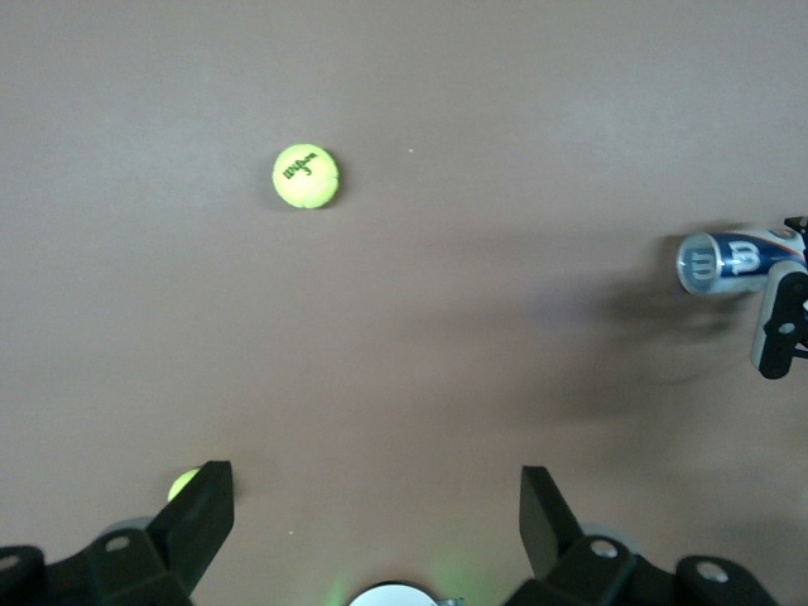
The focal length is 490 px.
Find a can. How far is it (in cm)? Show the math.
Position in the image: (730, 261)
Edge pixels: (739, 232), (742, 292)
Span in pixels = √((742 - 739)² + (292 - 232)²) = 60 px
Actual span ≈ 7.0 cm
Depth = focal length × actual span / span in pixels = 490 × 7.0 / 60 = 57.2 cm
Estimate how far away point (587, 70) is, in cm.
56.1
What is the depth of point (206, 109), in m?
0.540
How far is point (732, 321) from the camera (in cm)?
64.8
